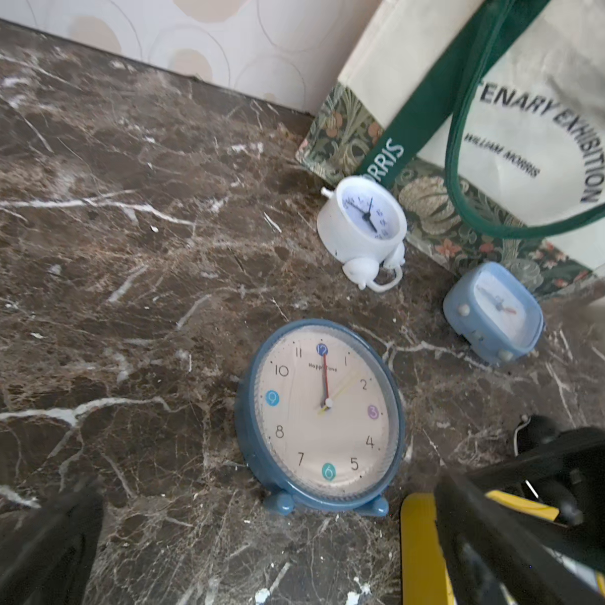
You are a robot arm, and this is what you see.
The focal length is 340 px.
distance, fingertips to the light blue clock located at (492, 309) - 0.355 metres
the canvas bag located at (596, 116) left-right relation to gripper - right
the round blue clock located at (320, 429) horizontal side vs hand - right
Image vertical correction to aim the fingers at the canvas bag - up
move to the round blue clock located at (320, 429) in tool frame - right 0.037 metres / down 0.093 metres / forward 0.111 metres
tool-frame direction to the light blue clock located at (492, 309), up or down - down
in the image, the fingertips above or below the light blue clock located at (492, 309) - below
